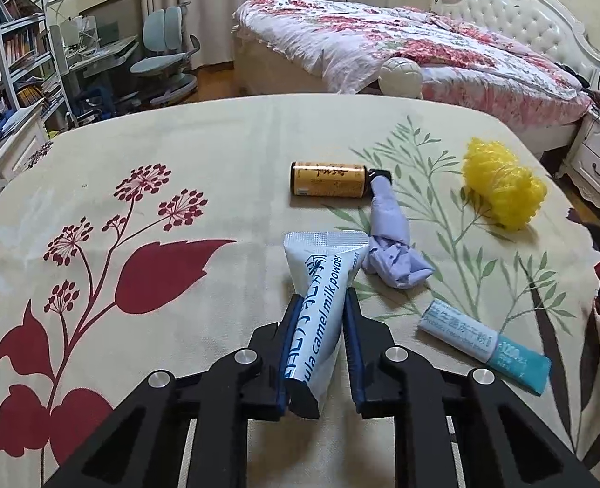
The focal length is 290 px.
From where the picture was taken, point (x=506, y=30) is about 52.4 in away.
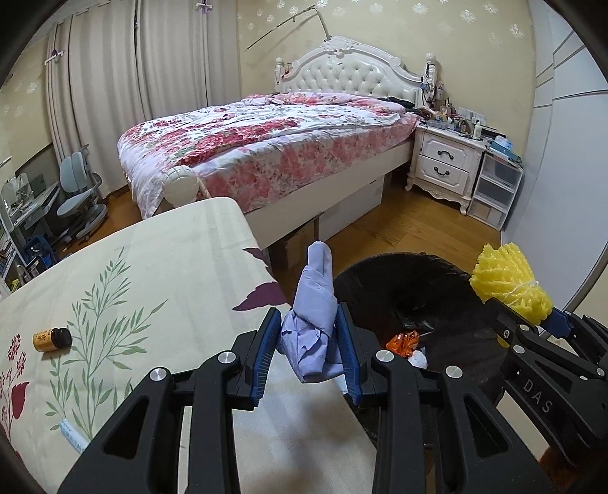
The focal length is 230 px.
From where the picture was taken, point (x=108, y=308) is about 7.1 in away.
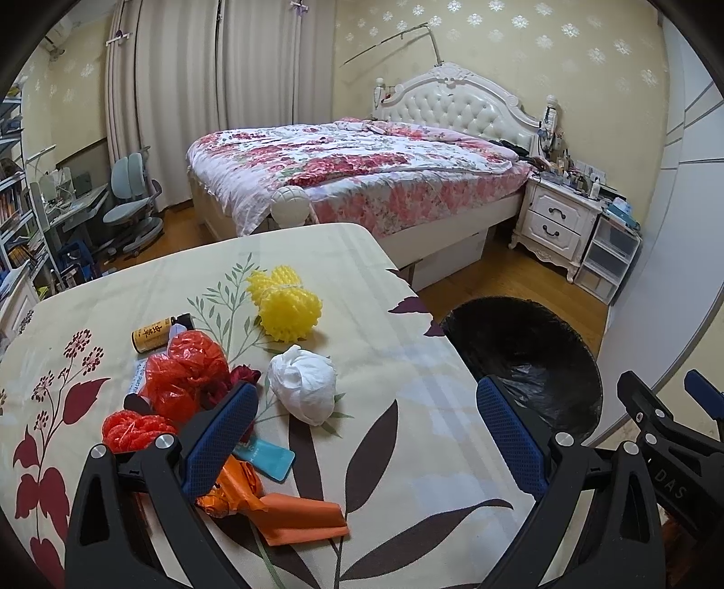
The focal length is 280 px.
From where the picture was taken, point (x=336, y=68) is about 93.8 in away.
